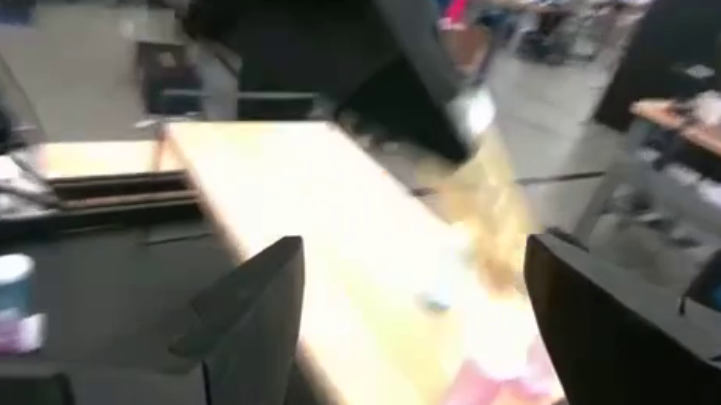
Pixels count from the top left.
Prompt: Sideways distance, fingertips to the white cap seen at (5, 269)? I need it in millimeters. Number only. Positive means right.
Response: -289

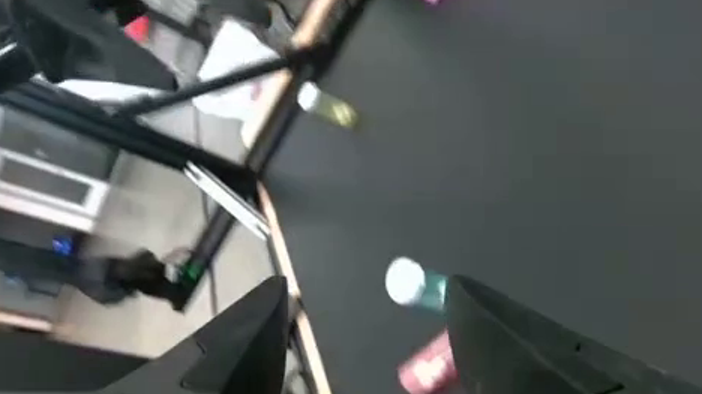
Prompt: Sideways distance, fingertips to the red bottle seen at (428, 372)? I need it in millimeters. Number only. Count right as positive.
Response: 64

